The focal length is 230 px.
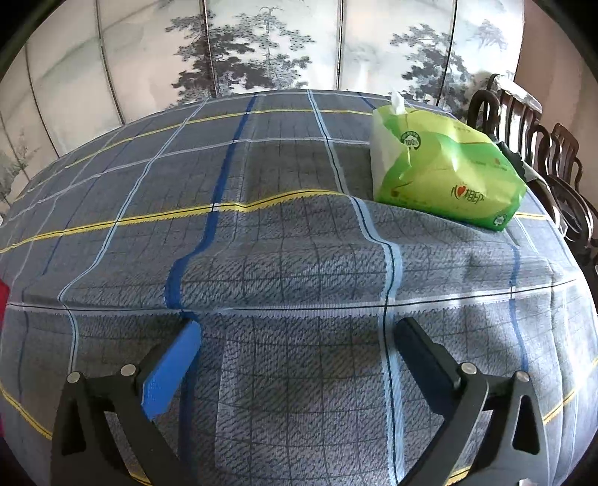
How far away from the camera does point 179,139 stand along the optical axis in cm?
25.3

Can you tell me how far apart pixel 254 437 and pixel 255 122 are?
0.320 m

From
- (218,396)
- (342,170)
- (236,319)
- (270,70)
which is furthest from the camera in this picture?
(270,70)

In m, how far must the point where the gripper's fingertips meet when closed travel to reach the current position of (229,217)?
0.087

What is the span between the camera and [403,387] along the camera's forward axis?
0.300 feet

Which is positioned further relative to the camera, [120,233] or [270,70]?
[270,70]

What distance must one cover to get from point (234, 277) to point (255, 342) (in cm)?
3.5

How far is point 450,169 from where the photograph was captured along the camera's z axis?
0.418 feet

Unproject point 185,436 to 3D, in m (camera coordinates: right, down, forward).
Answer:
(-0.056, 0.090, 0.076)

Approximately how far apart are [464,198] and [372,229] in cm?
8.0

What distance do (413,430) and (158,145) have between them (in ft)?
1.252

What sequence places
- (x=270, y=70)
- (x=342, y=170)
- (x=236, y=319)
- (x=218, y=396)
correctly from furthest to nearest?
(x=270, y=70)
(x=342, y=170)
(x=236, y=319)
(x=218, y=396)

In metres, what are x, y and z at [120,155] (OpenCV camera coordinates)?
(-0.274, -0.152, 0.251)

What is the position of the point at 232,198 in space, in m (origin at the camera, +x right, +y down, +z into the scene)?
(-0.051, -0.044, 0.172)

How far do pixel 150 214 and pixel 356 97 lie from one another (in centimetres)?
40.0

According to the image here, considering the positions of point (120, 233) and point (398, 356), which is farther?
point (120, 233)

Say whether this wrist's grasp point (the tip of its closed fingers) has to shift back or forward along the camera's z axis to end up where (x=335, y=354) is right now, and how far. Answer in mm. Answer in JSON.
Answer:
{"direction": "back", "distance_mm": 26}

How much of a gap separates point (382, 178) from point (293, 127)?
15.5cm

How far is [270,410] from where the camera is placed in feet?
0.287

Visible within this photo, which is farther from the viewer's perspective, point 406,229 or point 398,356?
point 406,229

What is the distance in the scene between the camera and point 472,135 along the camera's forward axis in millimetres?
126

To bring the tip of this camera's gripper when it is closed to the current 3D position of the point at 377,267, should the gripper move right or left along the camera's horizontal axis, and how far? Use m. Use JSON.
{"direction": "right", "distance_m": 0.040}

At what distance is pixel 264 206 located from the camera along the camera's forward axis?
0.165 m

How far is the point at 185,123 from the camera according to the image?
29.1 centimetres

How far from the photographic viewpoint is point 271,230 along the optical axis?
0.491ft

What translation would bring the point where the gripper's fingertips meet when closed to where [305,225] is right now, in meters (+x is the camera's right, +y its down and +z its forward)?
(0.004, -0.055, 0.019)

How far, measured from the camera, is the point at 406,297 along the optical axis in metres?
0.117
